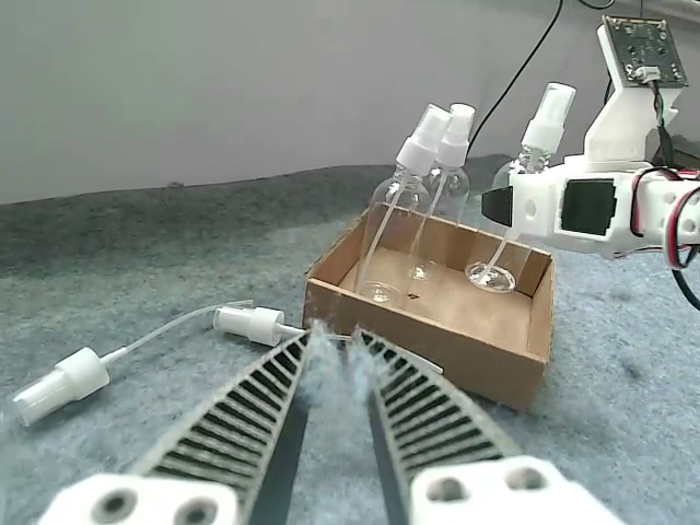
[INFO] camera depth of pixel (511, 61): 0.67 m
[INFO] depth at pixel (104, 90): 0.41 m
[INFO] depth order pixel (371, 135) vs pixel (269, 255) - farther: pixel (371, 135)
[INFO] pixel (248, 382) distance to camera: 0.11 m
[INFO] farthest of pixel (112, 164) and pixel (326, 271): pixel (112, 164)
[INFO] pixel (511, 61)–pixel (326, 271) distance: 0.49 m
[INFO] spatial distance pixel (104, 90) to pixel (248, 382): 0.39 m
